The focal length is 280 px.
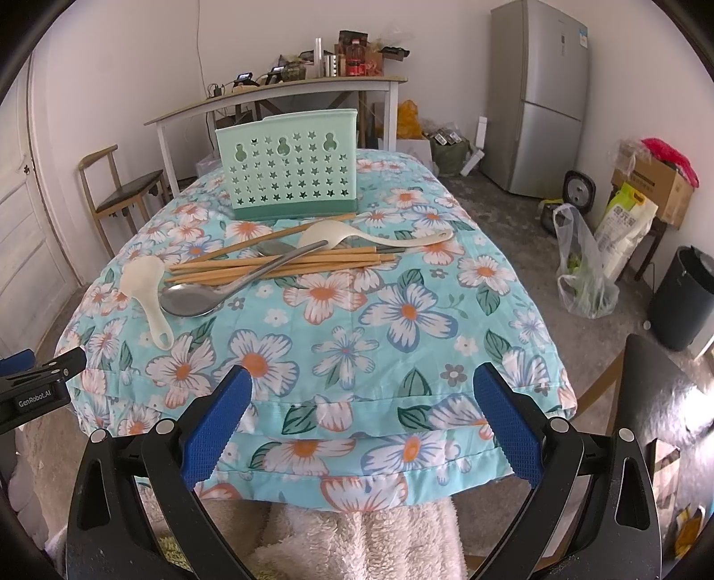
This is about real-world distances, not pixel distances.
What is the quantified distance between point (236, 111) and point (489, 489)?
7.475 ft

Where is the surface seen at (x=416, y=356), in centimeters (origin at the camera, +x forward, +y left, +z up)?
(19.1, -3.6, -4.5)

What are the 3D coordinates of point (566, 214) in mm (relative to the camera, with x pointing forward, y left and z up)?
(904, -857, 337)

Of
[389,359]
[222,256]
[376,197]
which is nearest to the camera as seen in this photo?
[389,359]

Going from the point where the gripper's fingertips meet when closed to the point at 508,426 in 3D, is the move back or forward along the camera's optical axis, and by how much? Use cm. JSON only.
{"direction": "back", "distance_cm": 5.7}

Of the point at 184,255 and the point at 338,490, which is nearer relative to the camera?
the point at 338,490

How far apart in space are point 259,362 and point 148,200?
6.348 feet

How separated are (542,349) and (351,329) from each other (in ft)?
0.526

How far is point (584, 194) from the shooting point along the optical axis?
1.152 m

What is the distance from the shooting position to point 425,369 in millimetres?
183

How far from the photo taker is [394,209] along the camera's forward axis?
0.365m

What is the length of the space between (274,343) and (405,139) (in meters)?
1.803

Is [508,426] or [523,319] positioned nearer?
[508,426]

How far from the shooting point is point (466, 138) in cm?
183.2

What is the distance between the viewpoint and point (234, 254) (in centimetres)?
28.7

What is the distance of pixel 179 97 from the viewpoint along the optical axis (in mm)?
1381

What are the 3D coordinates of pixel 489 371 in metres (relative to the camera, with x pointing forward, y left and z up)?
(0.095, -0.048, -0.030)

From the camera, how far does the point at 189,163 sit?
1769 millimetres

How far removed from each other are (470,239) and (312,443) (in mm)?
272

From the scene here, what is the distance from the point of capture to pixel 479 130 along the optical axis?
177.2cm

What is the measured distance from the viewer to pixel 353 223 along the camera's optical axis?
1.108ft

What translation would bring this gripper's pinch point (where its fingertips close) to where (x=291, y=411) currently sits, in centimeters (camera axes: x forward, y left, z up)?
(3.4, 4.9, -4.1)

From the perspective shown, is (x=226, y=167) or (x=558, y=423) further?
(x=226, y=167)

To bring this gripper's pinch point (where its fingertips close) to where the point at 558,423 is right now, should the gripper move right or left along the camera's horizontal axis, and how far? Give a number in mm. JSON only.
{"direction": "right", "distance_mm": 57}

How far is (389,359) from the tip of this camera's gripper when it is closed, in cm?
6.4

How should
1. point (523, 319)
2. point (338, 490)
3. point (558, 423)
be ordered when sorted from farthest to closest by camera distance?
point (523, 319)
point (338, 490)
point (558, 423)

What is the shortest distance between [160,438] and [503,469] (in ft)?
0.686
